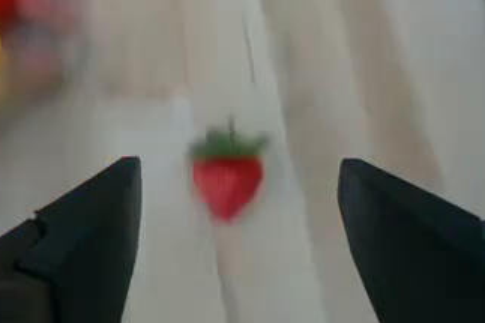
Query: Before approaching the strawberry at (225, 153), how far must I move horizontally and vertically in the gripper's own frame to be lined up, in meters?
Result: Move the gripper 0.003 meters right and 0.051 meters down.
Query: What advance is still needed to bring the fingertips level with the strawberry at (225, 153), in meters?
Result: The strawberry at (225, 153) is 0.112 meters ahead.
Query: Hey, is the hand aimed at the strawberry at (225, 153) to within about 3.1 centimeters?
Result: no
